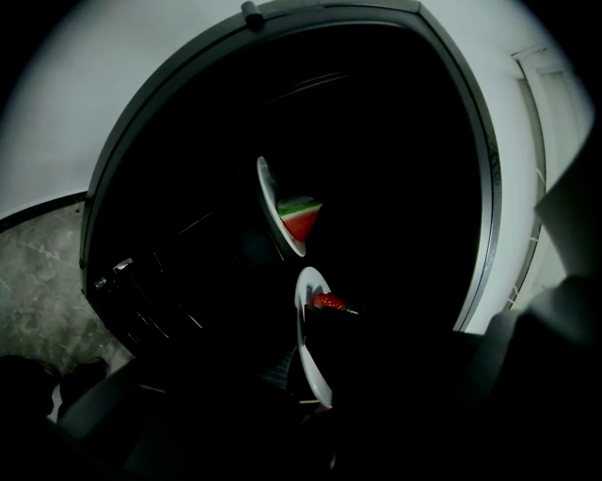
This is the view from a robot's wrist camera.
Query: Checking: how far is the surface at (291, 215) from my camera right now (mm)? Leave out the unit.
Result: 168
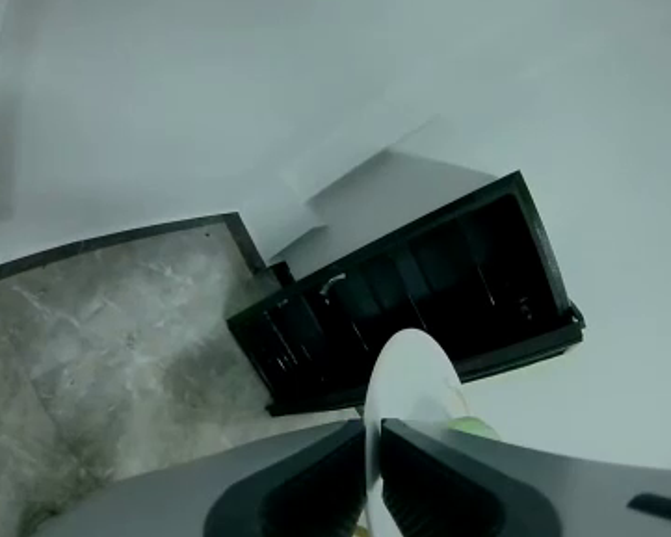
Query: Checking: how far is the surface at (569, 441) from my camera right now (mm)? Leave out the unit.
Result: 860
